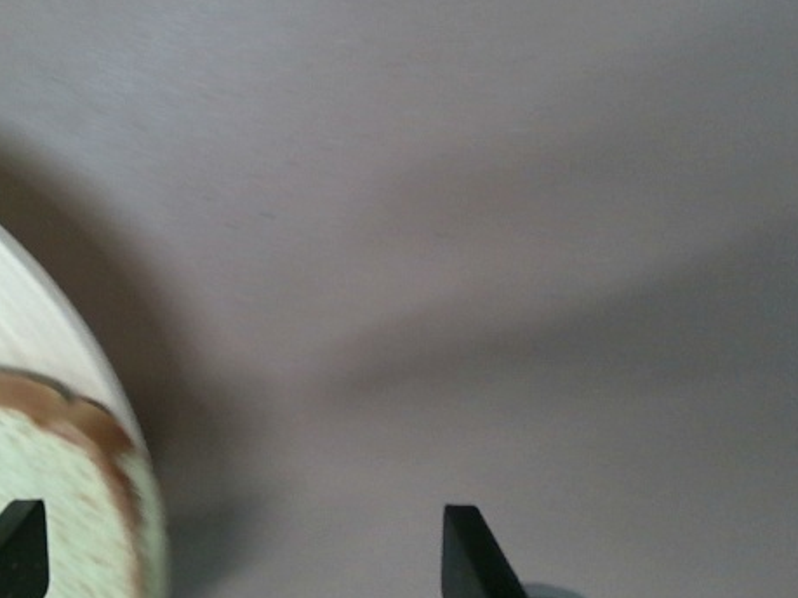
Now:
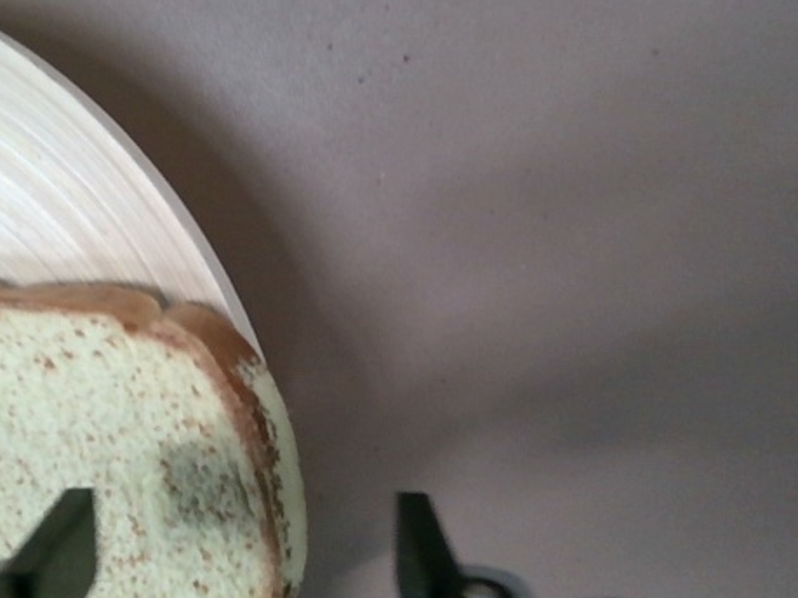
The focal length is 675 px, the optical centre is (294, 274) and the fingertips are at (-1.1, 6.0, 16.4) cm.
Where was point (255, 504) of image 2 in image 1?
[126, 558]
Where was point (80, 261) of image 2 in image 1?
out of view
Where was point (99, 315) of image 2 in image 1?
[13, 410]
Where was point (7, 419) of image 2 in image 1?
out of view
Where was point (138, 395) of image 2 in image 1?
[41, 472]
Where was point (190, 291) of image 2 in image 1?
[87, 389]
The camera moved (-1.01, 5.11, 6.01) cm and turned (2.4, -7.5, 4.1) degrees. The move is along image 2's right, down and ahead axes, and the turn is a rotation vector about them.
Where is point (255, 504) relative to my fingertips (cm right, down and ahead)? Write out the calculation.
Same point in image 1: (126, 558)
Lens distortion: small
Corrected for the turn = (126, 558) rotated by (-2.4, 7.5, -4.1) degrees = (237, 593)
Parallax in y = 593 - 504 = 89 px
Pixels from centre = 593 - 274 = 319 px
Depth = (focal length * move down - pixels from centre * move ahead) / parallax = (675 * 5.11 - 319 * 6.01) / 89 = (3449.25 - 1917.19) / 89 = 1532.06 / 89 = 17.2 cm
Right of the camera = (x - centre x) * depth / focal length = (255 - 294) * 17.2 / 675 = -1.0 cm
Down from the camera = (y - centre y) * depth / focal length = (504 - 274) * 17.2 / 675 = 5.9 cm
Offset = (right, down, depth) - fingertips = (-1.0, 5.9, 17.2) - (-1.1, 6.0, 16.4) = (0.1, -0.1, 0.8) cm
Is that point where the fingertips would close? maybe
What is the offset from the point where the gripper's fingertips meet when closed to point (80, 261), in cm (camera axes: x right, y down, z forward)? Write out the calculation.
Same point in image 1: out of view, so can't triangulate
Depth by eye ≈ 19.9 cm
Right of the camera = (x - centre x) * depth / focal length = (80 - 294) * 19.9 / 675 = -6.3 cm
Down from the camera = (y - centre y) * depth / focal length = (261 - 274) * 19.9 / 675 = -0.4 cm
Offset = (right, down, depth) - fingertips = (-6.3, -0.4, 19.9) - (-1.1, 6.0, 16.4) = (-5.2, -6.4, 3.5) cm
Is that point where the fingertips would close? no
